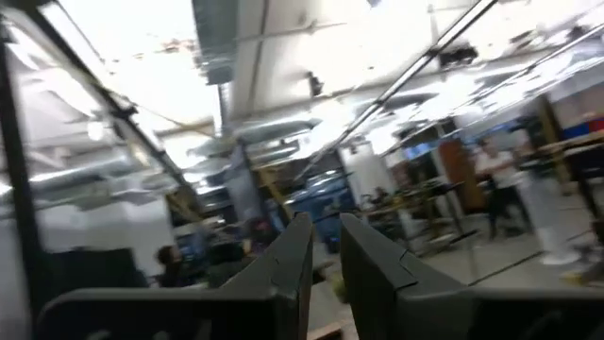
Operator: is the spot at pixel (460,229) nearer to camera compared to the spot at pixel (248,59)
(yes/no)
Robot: No.
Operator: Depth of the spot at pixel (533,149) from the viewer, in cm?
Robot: 274 cm.
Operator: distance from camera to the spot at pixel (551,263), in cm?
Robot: 280 cm.
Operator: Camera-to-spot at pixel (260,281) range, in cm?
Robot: 6 cm.
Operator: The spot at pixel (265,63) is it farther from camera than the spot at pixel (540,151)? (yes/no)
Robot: Yes.
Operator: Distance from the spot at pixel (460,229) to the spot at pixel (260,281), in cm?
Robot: 504 cm.
